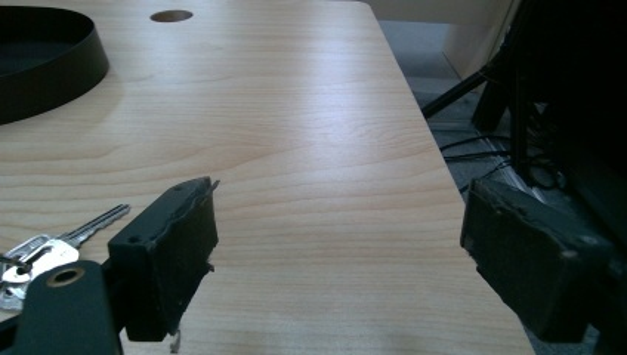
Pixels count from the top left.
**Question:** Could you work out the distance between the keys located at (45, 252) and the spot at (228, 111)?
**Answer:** 5.3 in.

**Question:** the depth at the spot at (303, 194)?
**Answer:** 6.8 in.

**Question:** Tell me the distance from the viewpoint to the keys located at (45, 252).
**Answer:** 5.5 in.

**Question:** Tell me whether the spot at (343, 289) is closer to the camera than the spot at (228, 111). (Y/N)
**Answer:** Y.

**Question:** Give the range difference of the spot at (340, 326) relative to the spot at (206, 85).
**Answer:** -5.5 in.

